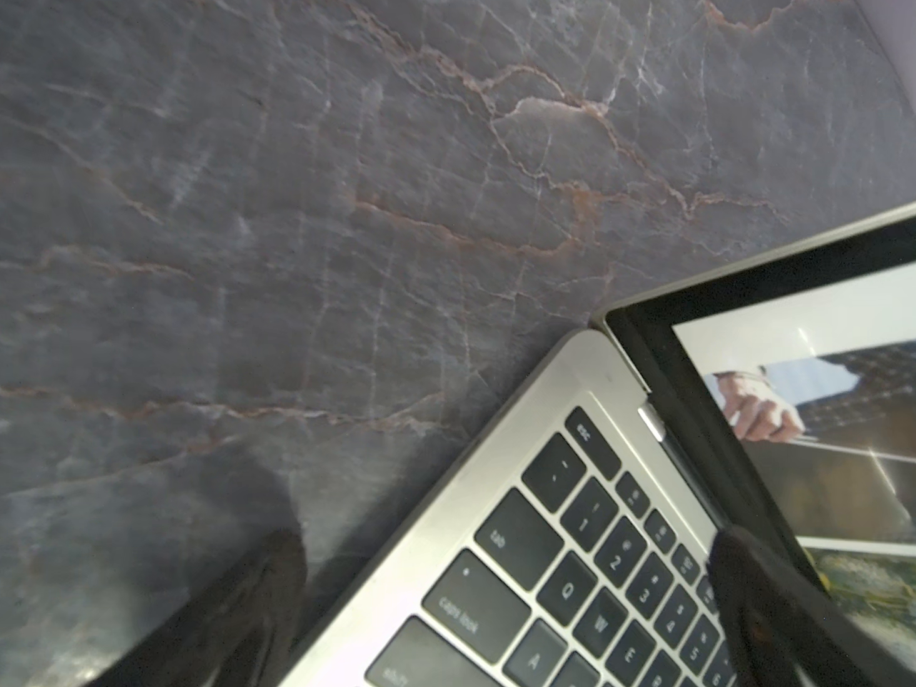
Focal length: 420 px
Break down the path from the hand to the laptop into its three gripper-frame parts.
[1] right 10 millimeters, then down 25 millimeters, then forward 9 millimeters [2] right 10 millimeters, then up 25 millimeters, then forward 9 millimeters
[1]
